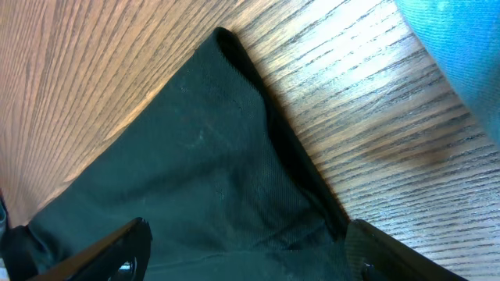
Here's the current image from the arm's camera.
> Determine the left-right offset of the black cloth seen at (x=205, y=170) from the fingertips. Round it. Reply in plain English.
3 centimetres left, more or less.
